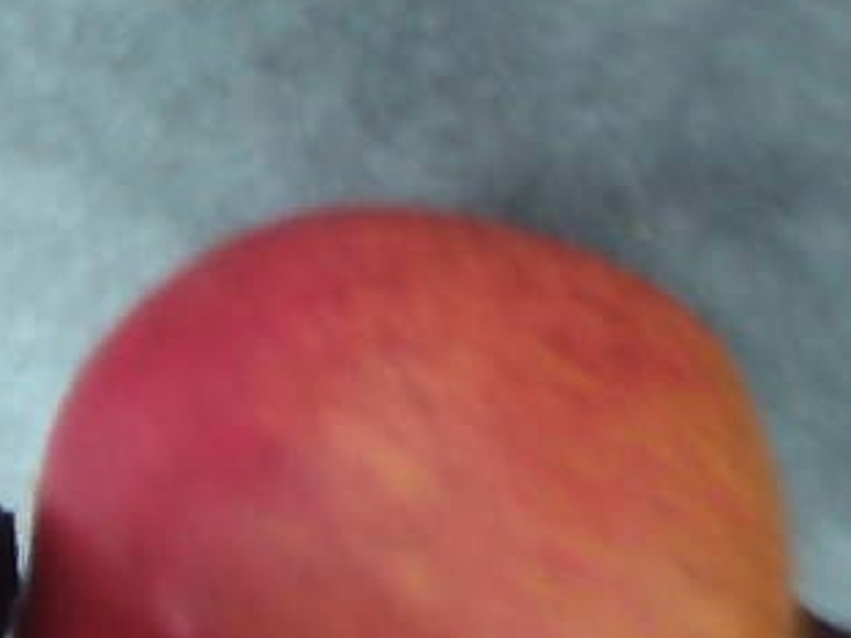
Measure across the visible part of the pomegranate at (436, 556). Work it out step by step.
Real size ≈ 6.8 cm
Edge pixels: (31, 556), (789, 556)
Apparent size = 789 - 31 = 758 px
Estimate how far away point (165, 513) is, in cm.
10.2
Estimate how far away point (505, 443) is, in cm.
10.1
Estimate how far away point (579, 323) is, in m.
0.11
